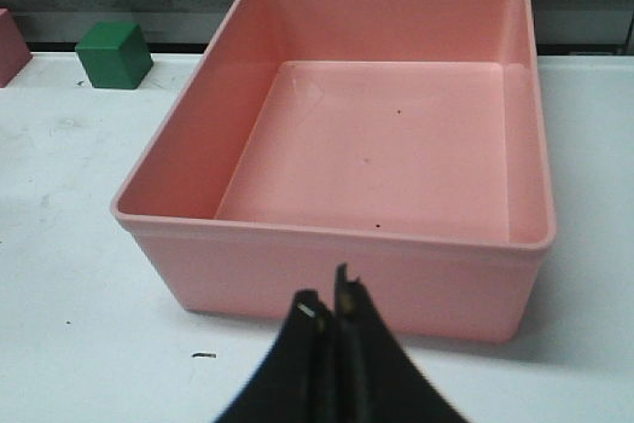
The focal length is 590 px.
Question: To move the green cube at (114, 54) toward the middle of the image, do I slide it right or left?
Answer: right

Question: To tow the green cube at (114, 54) closer to the centre of the photo, which side of it should the rope be tied to, right or left?
Answer: right

